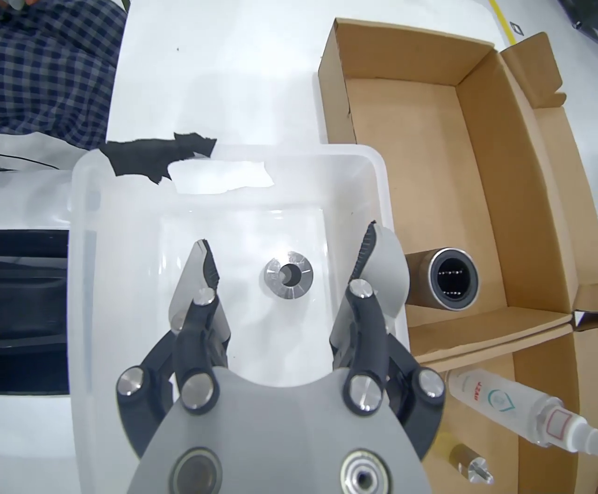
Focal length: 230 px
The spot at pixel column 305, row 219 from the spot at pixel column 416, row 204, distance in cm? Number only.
13.5
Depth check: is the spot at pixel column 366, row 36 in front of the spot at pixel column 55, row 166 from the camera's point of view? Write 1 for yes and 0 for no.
1
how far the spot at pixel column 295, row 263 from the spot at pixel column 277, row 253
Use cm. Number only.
5.3
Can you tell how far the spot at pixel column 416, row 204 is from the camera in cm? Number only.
25.6
